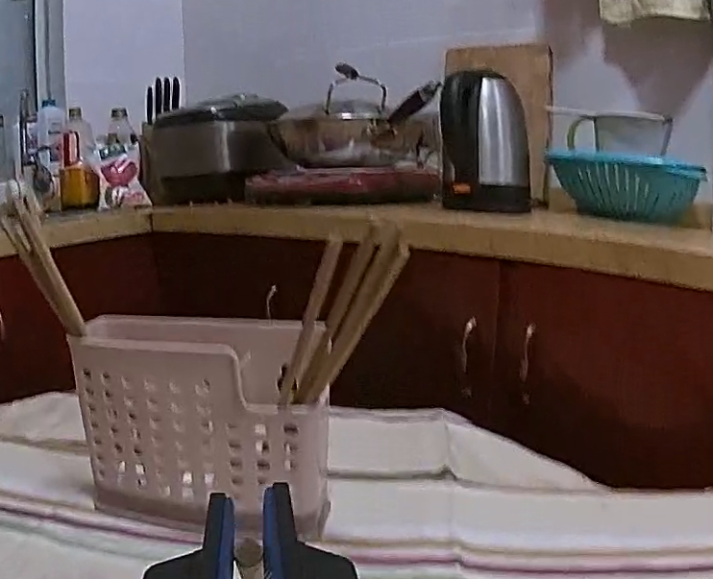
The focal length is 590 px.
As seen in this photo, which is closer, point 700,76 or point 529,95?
point 700,76

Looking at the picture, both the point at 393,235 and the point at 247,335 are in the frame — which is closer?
the point at 393,235

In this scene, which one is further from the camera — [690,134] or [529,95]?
[529,95]

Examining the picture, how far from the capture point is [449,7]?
1280mm

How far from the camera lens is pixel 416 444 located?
0.577 m

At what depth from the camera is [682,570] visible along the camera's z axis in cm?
34.6

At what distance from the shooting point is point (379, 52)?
4.635ft

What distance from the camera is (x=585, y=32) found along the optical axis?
1.108m

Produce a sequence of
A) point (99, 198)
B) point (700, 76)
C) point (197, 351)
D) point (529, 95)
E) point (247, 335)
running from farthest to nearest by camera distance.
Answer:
point (99, 198) > point (529, 95) > point (700, 76) > point (247, 335) > point (197, 351)

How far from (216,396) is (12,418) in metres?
0.412

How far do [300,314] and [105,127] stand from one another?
875 mm

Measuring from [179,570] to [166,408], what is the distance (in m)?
0.308

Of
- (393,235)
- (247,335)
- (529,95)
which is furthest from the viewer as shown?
(529,95)

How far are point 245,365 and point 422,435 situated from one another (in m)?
0.246

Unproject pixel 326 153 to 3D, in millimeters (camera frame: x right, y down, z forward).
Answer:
(-52, -259, 1102)

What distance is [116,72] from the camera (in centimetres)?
162.4

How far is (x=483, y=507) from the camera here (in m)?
0.437

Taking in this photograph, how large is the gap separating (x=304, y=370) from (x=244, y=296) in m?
0.671

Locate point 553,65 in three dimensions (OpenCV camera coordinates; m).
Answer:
(0.439, -0.487, 1.168)

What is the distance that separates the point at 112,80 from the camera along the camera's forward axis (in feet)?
5.296

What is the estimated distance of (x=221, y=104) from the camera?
123.4 centimetres

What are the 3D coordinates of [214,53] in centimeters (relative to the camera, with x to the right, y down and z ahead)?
(-41.9, -76.5, 173.9)

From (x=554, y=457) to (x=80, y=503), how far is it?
57.2cm
